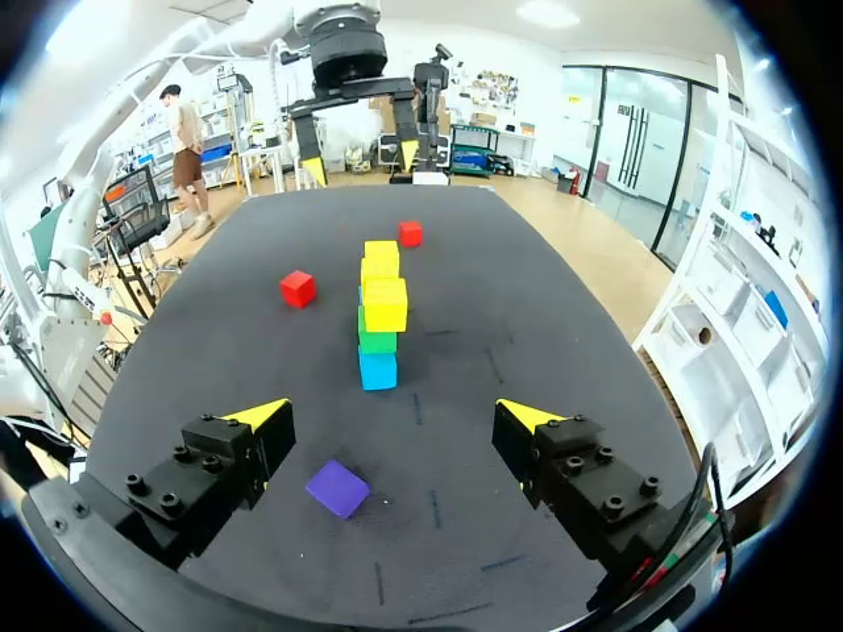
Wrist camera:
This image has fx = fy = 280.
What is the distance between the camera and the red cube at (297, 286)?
roughly 30.5 cm
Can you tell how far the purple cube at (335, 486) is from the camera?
roughly 14.9 cm
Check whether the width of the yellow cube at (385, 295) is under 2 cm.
nope
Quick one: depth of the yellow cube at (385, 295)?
roughly 20.1 cm
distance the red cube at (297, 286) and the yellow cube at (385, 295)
roughly 15.2 cm
